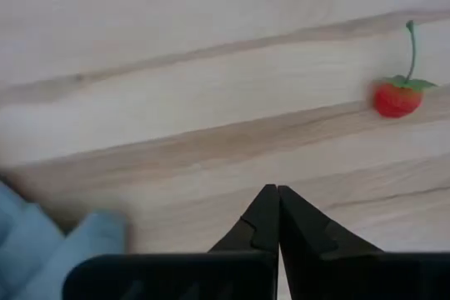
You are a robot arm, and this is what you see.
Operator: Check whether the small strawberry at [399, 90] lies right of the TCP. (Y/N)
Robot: Y
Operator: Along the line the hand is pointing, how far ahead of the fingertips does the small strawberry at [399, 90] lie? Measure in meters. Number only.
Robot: 0.06
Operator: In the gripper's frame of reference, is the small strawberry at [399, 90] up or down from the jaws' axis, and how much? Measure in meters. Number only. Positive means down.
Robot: -0.04
